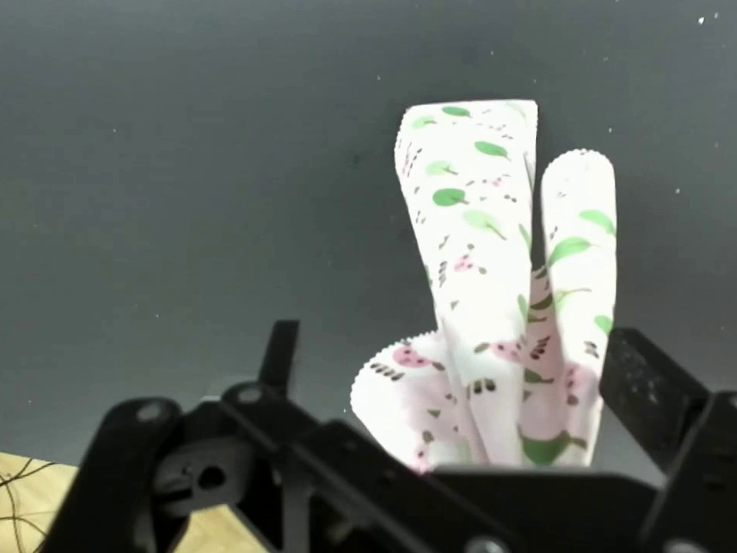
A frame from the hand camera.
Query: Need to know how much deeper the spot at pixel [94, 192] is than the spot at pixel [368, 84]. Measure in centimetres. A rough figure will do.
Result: 6 cm
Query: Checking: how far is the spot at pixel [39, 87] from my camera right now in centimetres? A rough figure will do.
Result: 37 cm
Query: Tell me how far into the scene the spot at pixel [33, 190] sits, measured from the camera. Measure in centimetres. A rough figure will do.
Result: 40 cm
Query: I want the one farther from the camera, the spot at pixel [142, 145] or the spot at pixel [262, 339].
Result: the spot at pixel [262, 339]
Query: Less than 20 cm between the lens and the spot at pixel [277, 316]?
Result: no
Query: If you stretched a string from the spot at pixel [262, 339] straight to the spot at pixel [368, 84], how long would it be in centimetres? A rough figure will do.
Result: 21 cm
